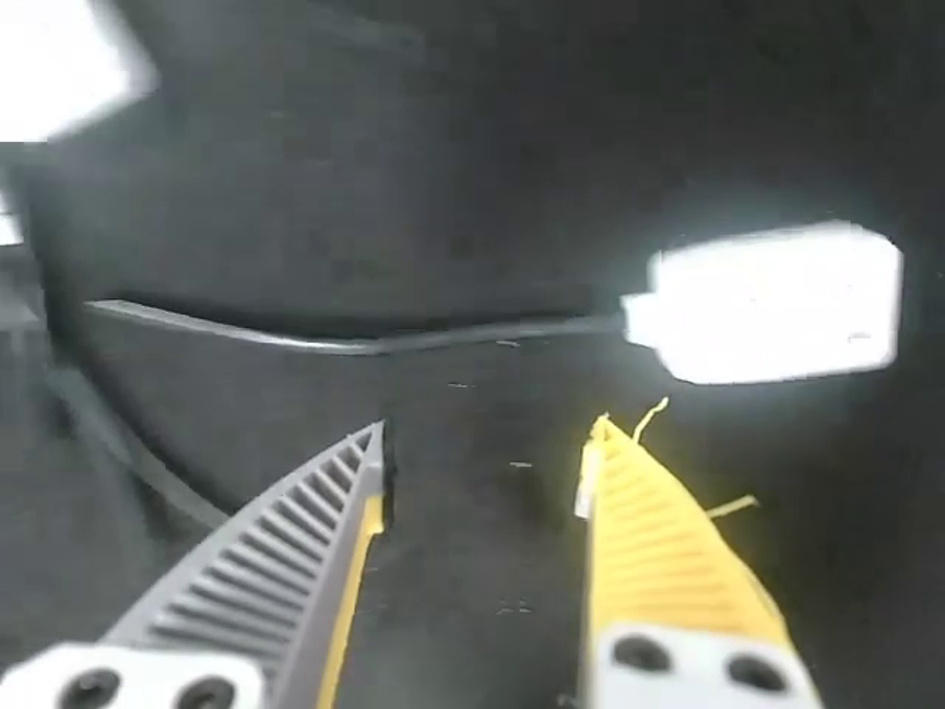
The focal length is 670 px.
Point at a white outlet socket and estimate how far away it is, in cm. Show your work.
Location: (768, 303)
Opposite edges: (755, 232), (775, 381)
Span in pixels = √((775 - 755)² + (381 - 232)²) = 150 px
Actual span ≈ 3.7 cm
Distance = focal length · actual span / span in pixels = 670 · 3.7 / 150 = 16.5 cm
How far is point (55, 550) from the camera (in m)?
0.196
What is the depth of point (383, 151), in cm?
16.0
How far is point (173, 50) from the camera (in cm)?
15.3
